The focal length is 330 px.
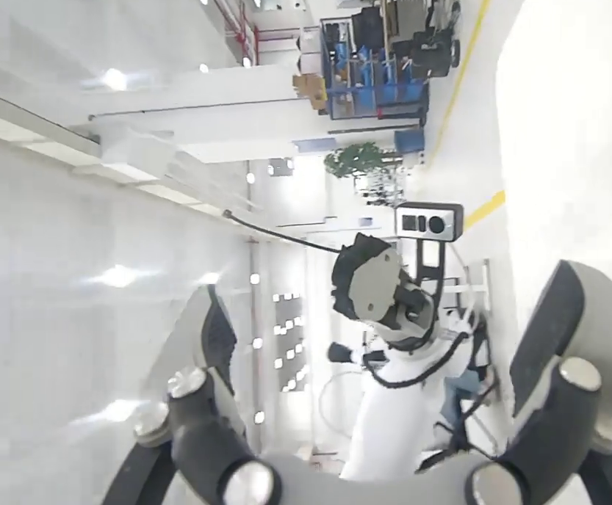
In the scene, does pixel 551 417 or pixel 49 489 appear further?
pixel 49 489

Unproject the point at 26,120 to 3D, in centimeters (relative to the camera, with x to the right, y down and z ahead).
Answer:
(-302.2, -147.5, 455.1)

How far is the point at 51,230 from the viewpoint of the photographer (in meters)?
4.784

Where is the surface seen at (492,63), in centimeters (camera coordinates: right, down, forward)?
(142.7, -144.7, 226.3)

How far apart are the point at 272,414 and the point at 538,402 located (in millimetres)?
8021

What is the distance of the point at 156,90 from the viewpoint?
6093mm

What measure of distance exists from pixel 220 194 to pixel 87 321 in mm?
3067

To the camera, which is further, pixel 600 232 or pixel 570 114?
pixel 570 114

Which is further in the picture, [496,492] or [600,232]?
[600,232]

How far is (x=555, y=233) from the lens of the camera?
326 millimetres

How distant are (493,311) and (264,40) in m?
6.695

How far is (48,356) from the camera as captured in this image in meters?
4.502

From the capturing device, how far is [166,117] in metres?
6.054

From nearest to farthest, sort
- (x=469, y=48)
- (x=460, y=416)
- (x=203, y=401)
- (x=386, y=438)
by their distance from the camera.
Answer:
1. (x=203, y=401)
2. (x=386, y=438)
3. (x=460, y=416)
4. (x=469, y=48)

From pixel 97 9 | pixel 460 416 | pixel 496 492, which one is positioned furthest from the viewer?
pixel 97 9

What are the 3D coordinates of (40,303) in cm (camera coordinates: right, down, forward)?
(-292.1, 60.4, 454.9)

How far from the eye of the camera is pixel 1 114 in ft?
14.254

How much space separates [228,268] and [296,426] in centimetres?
369.4

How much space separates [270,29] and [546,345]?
784.9 cm

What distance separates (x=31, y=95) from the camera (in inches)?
185.65

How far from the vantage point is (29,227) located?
4599 mm

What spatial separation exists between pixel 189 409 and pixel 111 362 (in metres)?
5.775

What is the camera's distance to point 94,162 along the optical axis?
532.6cm
